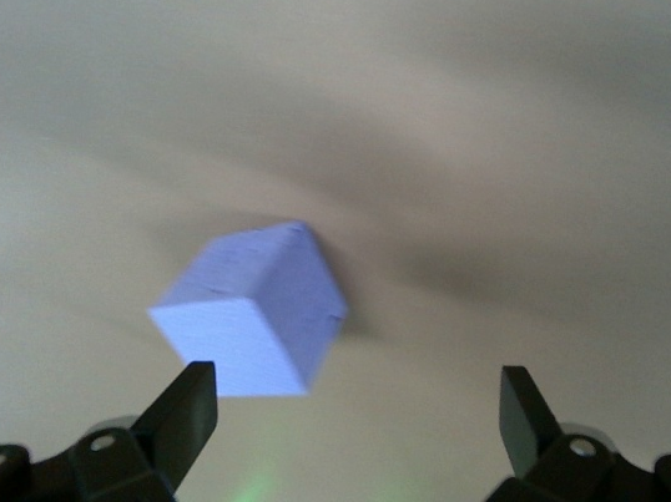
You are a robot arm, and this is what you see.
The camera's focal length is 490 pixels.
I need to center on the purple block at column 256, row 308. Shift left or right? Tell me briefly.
Confirmed: left.
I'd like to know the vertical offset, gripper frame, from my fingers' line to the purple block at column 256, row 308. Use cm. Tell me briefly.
Estimate: 1.6 centimetres up.
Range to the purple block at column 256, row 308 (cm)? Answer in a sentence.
I'd say 20.5 centimetres.
